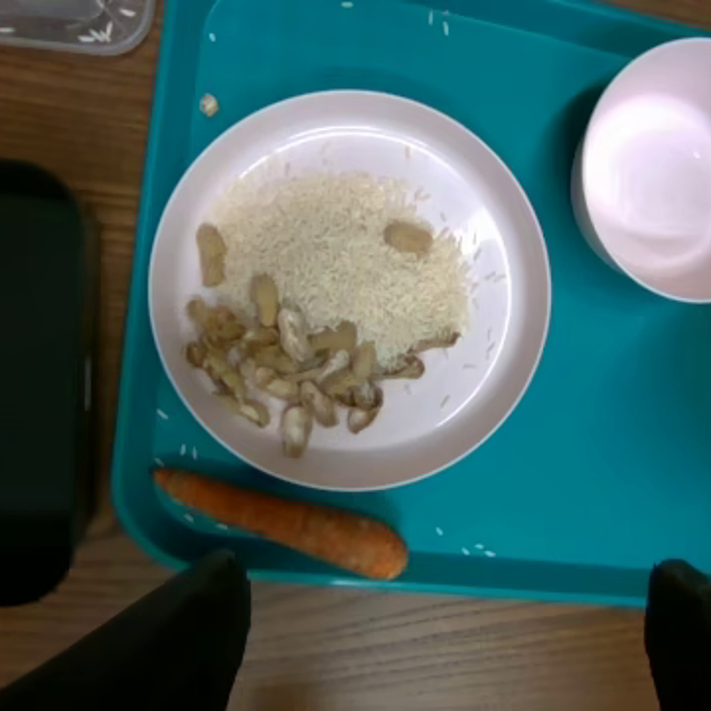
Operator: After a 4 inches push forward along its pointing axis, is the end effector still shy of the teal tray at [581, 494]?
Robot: Yep.
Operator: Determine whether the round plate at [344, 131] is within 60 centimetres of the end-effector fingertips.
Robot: Yep.
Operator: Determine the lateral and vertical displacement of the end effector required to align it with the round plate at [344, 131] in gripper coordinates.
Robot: 2.0 inches to the left, 1.4 inches up.
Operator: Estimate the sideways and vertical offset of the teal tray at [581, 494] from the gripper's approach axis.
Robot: 2.8 inches to the right, 5.9 inches down.
